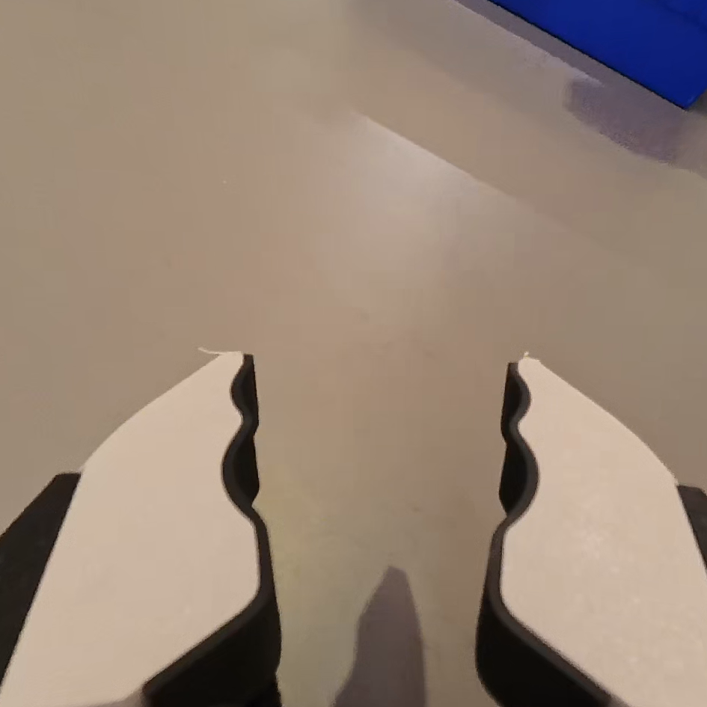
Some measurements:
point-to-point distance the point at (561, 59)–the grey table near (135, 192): 13 inches.
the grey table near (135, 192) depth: 10 inches.
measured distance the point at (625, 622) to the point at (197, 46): 13 inches.
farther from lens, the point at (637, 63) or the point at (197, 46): The point at (637, 63).
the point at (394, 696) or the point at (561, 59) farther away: The point at (561, 59).
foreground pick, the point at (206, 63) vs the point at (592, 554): The point at (592, 554).
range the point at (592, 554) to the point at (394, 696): 5 inches.
